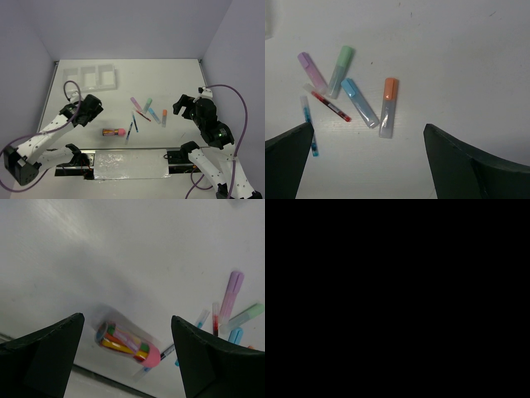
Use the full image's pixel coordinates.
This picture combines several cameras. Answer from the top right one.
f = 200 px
**Please work out how wide the highlighters @ (362, 105) is. Report lengths in inches.**
1

**how long is the thing, the highlighters @ (362, 105)
Report lengths in inches.**
5

